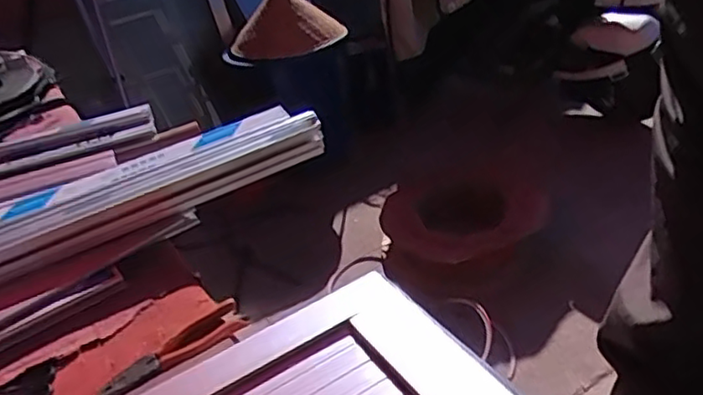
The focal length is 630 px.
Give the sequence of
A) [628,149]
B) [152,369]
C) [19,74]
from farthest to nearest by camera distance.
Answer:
[628,149], [19,74], [152,369]

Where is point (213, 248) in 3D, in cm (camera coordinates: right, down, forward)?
(-45.3, 16.9, 207.8)

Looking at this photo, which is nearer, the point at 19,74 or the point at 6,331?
the point at 6,331

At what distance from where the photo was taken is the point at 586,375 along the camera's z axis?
4.875 feet

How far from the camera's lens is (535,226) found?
172.8 cm

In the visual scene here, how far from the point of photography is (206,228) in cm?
208.8

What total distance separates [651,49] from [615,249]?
710 millimetres

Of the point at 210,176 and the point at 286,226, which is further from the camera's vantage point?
the point at 286,226

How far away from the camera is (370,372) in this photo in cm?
61.5

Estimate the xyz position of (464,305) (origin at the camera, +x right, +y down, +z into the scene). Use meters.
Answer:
(0.289, 0.278, 1.609)

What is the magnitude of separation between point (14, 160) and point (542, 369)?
1.217 m

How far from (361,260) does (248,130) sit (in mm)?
1077

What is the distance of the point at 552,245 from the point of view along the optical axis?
1.700 meters

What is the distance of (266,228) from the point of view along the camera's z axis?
2202 mm

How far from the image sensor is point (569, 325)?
1.582 metres

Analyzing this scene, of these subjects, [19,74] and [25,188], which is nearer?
[25,188]

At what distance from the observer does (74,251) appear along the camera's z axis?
81.4 centimetres

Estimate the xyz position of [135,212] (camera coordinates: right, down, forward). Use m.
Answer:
(-0.286, 0.021, 0.841)

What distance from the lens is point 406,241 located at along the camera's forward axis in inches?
74.06

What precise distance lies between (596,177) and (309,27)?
1.078 meters

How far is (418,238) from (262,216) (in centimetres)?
60.4

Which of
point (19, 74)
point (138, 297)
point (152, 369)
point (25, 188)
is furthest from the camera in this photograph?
point (19, 74)

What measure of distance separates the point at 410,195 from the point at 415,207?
66 millimetres
